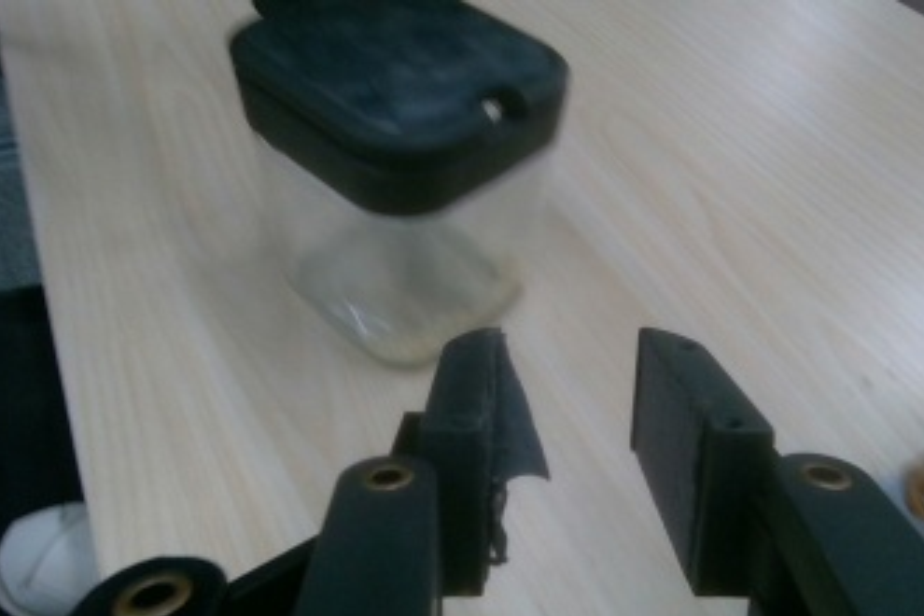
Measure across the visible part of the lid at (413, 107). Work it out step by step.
True size ≈ 7.9 cm
Edge pixels: (247, 107), (558, 107)
Size in the image = 558 − 247 = 311 px
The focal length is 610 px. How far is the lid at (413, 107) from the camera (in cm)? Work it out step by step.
Depth = focal length × true size ÷ size in the image = 610 × 7.9 ÷ 311 = 15.5 cm
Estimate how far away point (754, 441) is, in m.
0.075
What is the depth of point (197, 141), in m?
0.263
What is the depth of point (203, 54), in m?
0.304
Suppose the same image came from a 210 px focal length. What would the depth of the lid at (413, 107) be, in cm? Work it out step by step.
Depth = focal length × true size ÷ size in the image = 210 × 7.9 ÷ 311 = 5.3 cm
